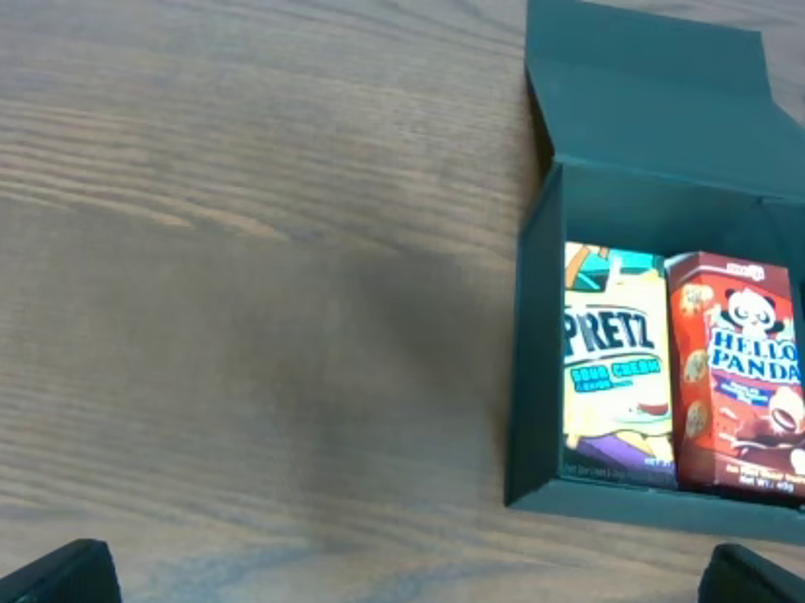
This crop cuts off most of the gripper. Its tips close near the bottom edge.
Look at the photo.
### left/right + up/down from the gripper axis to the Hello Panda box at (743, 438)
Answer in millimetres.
178 to the right / 113 down

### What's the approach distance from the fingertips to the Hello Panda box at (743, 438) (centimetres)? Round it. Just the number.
21

